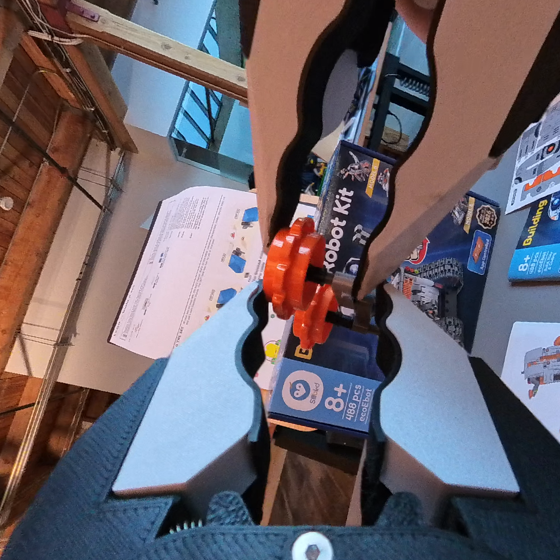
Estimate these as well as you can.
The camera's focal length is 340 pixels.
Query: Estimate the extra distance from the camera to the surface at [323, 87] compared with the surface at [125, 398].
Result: 3.1 cm.
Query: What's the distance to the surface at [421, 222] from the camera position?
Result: 10.5 cm.
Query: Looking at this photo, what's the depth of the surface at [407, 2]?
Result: 12.7 cm.
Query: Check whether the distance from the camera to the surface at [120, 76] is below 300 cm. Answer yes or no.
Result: No.
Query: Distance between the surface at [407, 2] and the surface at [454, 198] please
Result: 7.7 cm.
